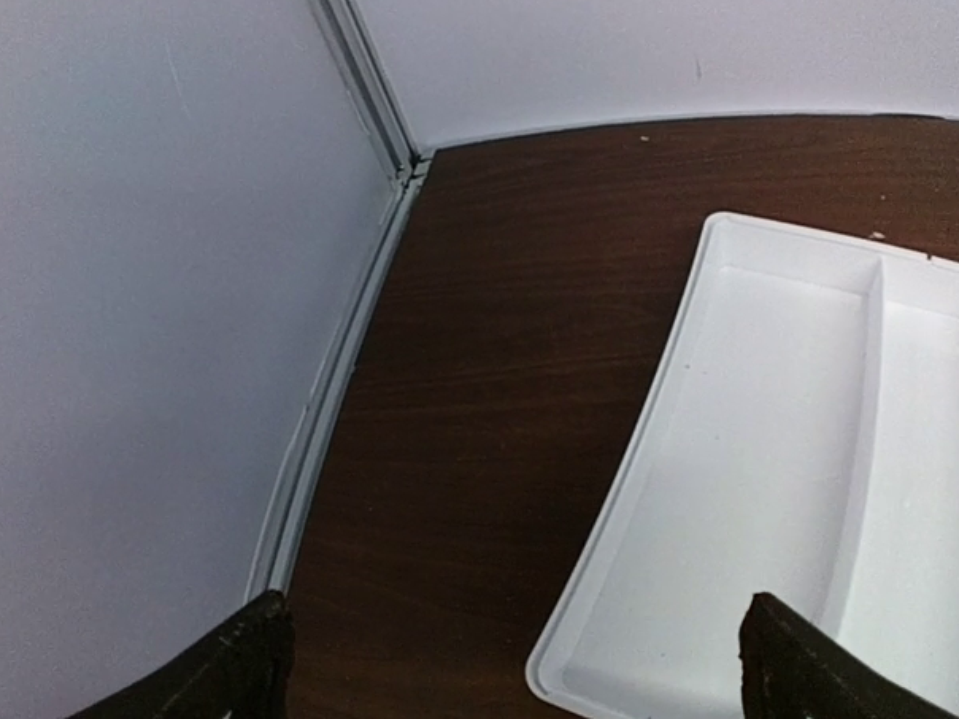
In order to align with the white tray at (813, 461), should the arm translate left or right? right
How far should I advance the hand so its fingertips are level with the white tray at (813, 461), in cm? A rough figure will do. around 12 centimeters
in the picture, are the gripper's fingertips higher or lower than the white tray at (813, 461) lower
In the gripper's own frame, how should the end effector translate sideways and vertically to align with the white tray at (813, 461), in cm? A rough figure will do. right: 14 centimeters and down: 5 centimeters
